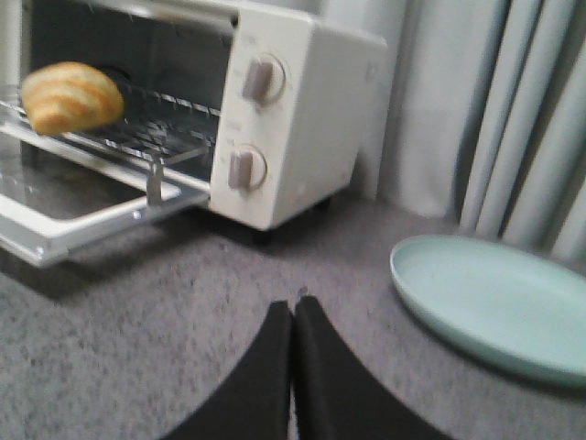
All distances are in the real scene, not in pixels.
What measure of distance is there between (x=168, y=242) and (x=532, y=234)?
0.433 m

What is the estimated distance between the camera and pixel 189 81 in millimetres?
636

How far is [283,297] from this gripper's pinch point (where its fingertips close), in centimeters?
21.6

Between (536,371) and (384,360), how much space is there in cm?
9.4

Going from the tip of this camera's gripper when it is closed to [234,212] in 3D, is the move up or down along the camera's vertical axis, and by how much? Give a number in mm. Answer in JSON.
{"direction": "up", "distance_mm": 30}

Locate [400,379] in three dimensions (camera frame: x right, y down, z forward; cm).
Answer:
(6.2, 10.1, 27.1)

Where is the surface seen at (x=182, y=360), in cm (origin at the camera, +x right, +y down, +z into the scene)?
(-6.4, 8.4, 25.1)

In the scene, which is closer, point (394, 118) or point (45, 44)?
point (45, 44)

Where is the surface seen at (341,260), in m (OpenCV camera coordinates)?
(0.041, 0.046, 0.406)

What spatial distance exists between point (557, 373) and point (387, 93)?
38.1cm

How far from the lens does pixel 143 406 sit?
21.8 centimetres

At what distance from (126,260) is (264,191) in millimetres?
118

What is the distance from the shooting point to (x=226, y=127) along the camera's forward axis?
37.4 cm

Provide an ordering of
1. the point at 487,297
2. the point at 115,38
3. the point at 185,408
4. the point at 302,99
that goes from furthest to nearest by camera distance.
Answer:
the point at 115,38 → the point at 487,297 → the point at 302,99 → the point at 185,408

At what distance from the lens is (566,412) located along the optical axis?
0.882ft

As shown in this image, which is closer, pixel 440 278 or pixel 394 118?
pixel 440 278

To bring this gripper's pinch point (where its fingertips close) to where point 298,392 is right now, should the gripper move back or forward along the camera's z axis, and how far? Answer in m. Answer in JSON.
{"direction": "back", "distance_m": 0.029}

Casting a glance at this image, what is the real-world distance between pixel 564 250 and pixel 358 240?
0.273 metres

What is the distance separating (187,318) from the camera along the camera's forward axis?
0.941ft

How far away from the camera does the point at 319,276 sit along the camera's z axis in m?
0.370

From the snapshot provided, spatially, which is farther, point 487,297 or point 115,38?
point 115,38

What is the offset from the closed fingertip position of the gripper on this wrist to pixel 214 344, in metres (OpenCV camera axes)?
(-0.050, 0.048, 0.152)

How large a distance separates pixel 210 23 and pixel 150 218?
0.536ft

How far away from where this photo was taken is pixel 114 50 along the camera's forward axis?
590 millimetres

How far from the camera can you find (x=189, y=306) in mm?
299

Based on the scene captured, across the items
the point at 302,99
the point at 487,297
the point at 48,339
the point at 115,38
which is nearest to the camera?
the point at 48,339

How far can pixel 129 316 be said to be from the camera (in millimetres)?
278
